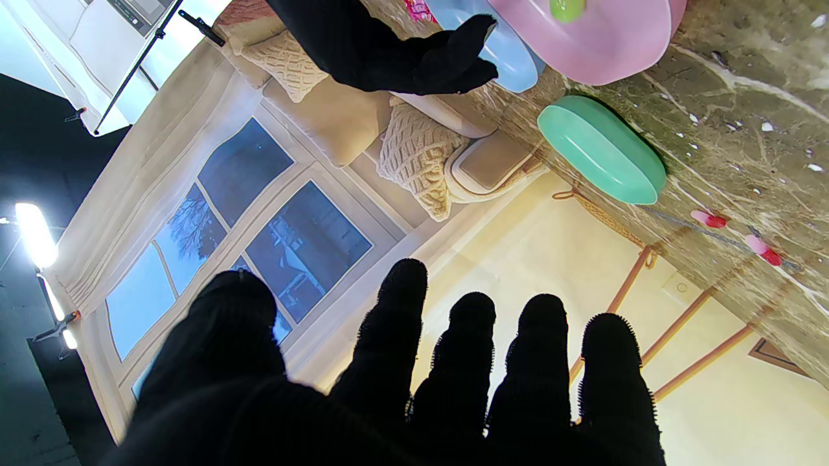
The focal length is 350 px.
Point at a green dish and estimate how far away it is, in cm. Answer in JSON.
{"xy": [585, 131], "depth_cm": 30.6}
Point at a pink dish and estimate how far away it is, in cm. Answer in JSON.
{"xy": [609, 46], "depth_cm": 20.4}
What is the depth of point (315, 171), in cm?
75.9
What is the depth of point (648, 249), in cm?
52.7
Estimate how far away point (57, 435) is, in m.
1.883
